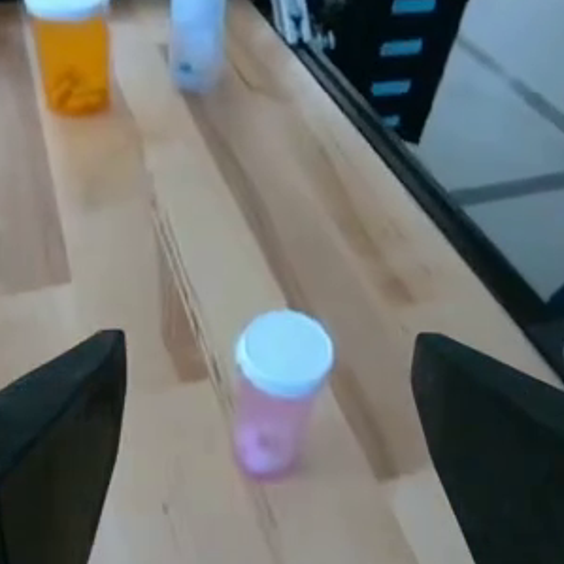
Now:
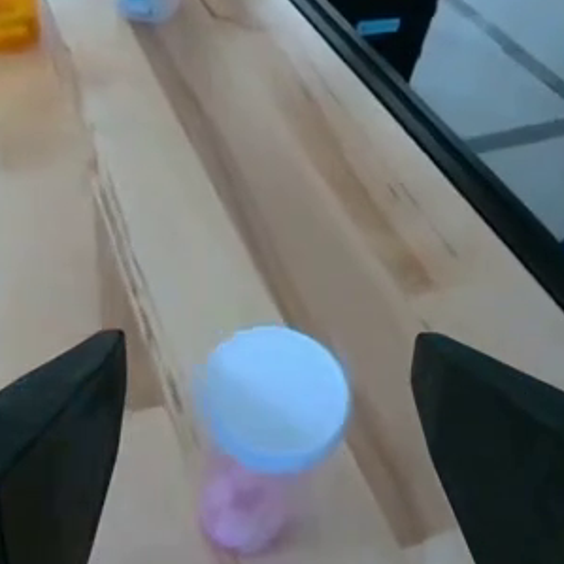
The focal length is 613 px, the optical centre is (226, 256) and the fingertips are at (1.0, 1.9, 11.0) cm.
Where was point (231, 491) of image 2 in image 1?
[255, 433]
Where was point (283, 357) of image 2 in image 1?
[291, 329]
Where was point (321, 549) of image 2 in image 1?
[321, 479]
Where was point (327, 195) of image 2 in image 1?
[333, 230]
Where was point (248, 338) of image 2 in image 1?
[268, 316]
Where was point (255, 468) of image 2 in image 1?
[271, 414]
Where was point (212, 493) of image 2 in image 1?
[242, 435]
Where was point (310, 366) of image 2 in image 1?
[308, 336]
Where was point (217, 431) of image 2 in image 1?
[245, 390]
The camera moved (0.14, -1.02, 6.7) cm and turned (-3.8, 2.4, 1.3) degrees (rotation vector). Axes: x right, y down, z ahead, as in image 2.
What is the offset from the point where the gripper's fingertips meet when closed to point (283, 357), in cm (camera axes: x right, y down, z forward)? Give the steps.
In image 1: (291, 329)
Lens distortion: small
Corrected for the turn = (291, 329) rotated by (3.8, -2.4, -1.3) degrees = (266, 287)
Disparity in y = 287 − 357 = -70 px
Pixels from centre = 287 − 256 = 31 px
Depth = (focal length × move down − pixels from centre × move ahead) ÷ disparity = (613 × (-1.02) − 31 × 6.7) ÷ (-70) = (-625.26 − 207.7) ÷ (-70) = -832.96 ÷ (-70) = 11.9 cm
Right of the camera = (x − centre x) × depth ÷ focal length = (283 − 226) × 11.9 ÷ 613 = 1.1 cm
Down from the camera = (y − centre y) × depth ÷ focal length = (357 − 256) × 11.9 ÷ 613 = 2.0 cm
Offset = (right, down, depth) − fingertips = (1.1, 2.0, 11.9) − (1.0, 1.9, 11.0) = (0.1, 0.1, 0.9) cm
Between the fingers? maybe
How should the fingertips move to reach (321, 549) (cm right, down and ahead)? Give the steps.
In image 1: (321, 479)
Lens distortion: small
Corrected for the turn = (321, 479) rotated by (3.8, -2.4, -1.3) degrees = (298, 431)
Disparity in y = 431 − 549 = -118 px
Pixels from centre = 431 − 256 = 175 px
Depth = (focal length × move down − pixels from centre × move ahead) ÷ disparity = (613 × (-1.02) − 175 × 6.7) ÷ (-118) = (-625.26 − 1172.5) ÷ (-118) = -1797.76 ÷ (-118) = 15.2 cm
Right of the camera = (x − centre x) × depth ÷ focal length = (321 − 226) × 15.2 ÷ 613 = 2.4 cm
Down from the camera = (y − centre y) × depth ÷ focal length = (549 − 256) × 15.2 ÷ 613 = 7.3 cm
Offset = (right, down, depth) − fingertips = (2.4, 7.3, 15.2) − (1.0, 1.9, 11.0) = (1.4, 5.4, 4.2) cm
Between the fingers? no
